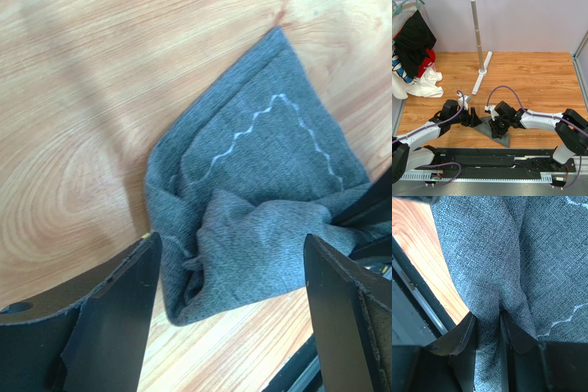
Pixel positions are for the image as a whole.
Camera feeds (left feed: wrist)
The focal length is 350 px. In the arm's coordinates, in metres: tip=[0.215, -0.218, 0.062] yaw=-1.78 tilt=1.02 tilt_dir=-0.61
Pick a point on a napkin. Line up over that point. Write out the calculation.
Napkin: pixel (265, 155)
Where the gripper would land: (199, 238)
Error right in the image ~ 0.056 m
Error up in the image ~ 0.049 m
Image right, in the arm's axes = (cos(yaw), sin(yaw)) = (cos(-1.78), sin(-1.78)) = (-0.208, -0.978)
Image up, in the arm's axes = (-sin(yaw), cos(yaw)) = (0.978, -0.208)
Move = error right * image right + error up * image up = 0.056 * (-0.208, -0.978) + 0.049 * (0.978, -0.208) = (0.036, -0.065) m
New position = tip + move = (0.215, -0.218) + (0.036, -0.065) = (0.251, -0.283) m
Length of the move = sqrt(0.036**2 + (-0.065)**2) = 0.074 m
Lined up to begin with (within 0.02 m)? 0.074 >= 0.02, so no
